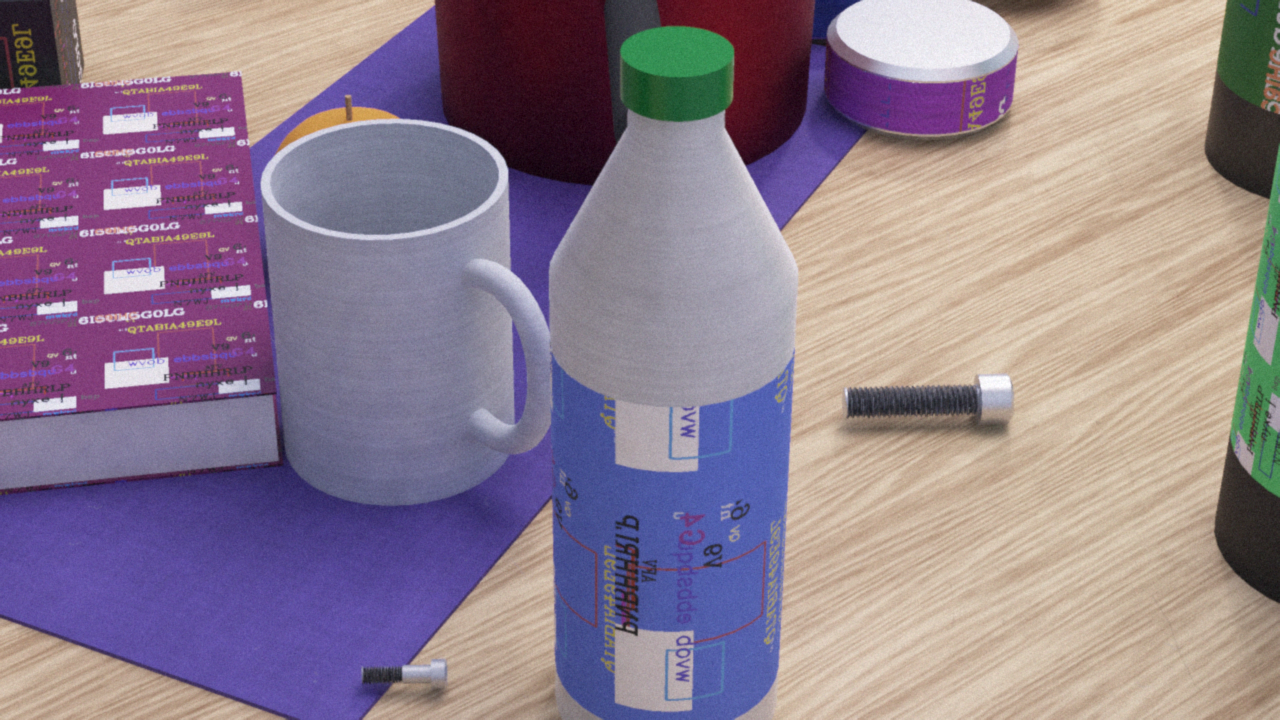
Input: Measured from the camera, is the bottle seen at x=671, y=409 farther than the can seen at x=920, y=67? (Y/N)
Output: N
Input: how far past the bolt seen at x=409, y=674 is pixel x=909, y=126, depth-wise
Measure in m. A rough figure will do.
Output: 0.30 m
Input: Which object lies further away from the lens, pixel x=619, y=704 or pixel x=1222, y=109?
Output: pixel x=1222, y=109
Input: I need to know which is nearer the camera, pixel x=794, y=58 or pixel x=335, y=385.
Output: pixel x=335, y=385
Input: From where this photo was taken, how far away is pixel x=197, y=416 in m? A rough figure will do.
Output: 0.84 m
